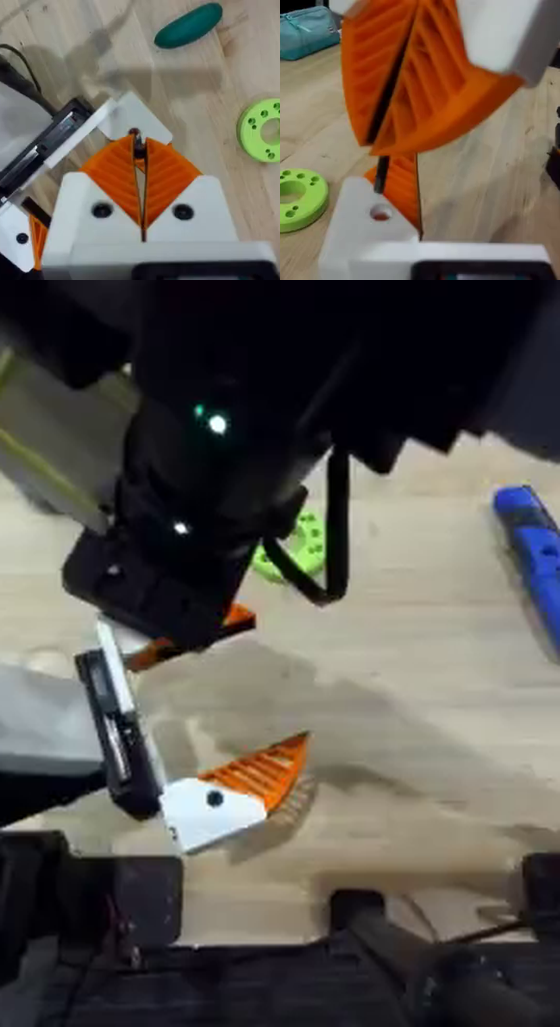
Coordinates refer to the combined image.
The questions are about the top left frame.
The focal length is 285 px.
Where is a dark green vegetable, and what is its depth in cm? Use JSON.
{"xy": [188, 25], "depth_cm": 35.0}
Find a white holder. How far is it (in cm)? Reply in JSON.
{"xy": [120, 113], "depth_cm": 22.4}
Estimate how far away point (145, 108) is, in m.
0.225
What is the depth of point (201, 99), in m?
0.396
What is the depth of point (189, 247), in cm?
10.7
